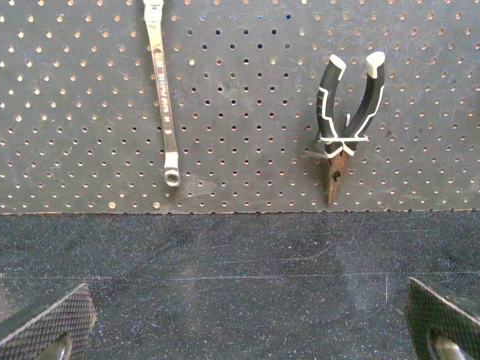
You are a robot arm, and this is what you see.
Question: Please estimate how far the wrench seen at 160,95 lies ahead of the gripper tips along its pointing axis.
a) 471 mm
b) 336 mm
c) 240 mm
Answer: c

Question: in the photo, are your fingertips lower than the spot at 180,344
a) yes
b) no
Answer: b

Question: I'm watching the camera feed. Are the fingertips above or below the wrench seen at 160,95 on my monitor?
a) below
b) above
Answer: a

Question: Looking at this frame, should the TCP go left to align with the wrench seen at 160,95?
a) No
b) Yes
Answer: b

